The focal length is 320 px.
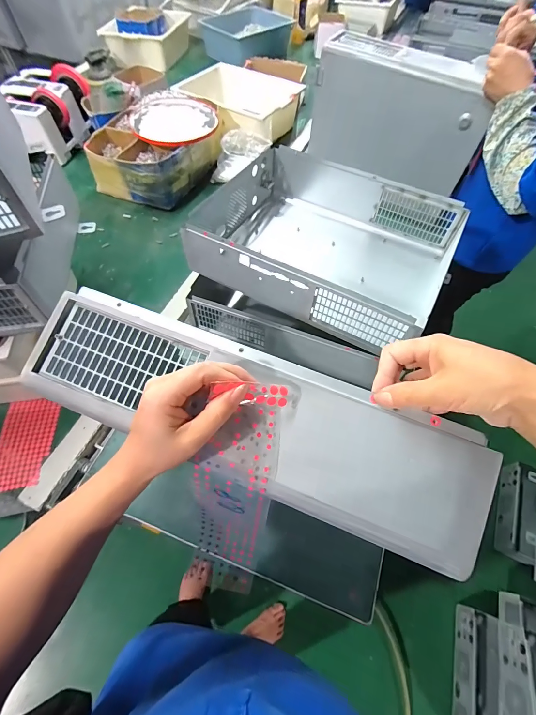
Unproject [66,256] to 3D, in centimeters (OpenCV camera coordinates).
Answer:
(-33.9, -16.9, 54.2)

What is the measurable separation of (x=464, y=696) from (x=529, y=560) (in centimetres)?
44.2

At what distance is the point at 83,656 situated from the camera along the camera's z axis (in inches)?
40.80

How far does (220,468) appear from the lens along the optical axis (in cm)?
27.6

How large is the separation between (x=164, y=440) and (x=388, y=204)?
63.9 cm

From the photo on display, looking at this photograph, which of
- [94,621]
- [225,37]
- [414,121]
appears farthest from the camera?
[225,37]

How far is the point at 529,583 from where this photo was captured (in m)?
1.036

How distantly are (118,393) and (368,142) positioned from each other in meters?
1.088

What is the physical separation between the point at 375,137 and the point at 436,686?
176.9 cm

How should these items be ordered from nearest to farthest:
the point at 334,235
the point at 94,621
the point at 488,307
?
1. the point at 334,235
2. the point at 94,621
3. the point at 488,307

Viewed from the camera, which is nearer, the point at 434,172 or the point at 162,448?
the point at 162,448

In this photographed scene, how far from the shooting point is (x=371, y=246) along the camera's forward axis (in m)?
0.676

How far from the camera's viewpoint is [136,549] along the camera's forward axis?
115.7 cm

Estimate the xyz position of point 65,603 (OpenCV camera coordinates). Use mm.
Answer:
(-156, 189, 248)

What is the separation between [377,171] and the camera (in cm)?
105.0

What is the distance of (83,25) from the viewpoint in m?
1.232

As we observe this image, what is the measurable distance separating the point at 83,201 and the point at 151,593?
1302 mm

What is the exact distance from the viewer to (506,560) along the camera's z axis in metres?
1.108

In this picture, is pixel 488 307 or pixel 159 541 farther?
pixel 488 307

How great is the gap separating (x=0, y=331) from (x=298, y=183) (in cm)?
62.6

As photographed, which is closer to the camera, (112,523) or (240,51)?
(112,523)

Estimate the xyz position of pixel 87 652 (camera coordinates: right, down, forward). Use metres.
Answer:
(-0.582, 0.954, 1.042)

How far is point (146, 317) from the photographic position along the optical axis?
31.7cm
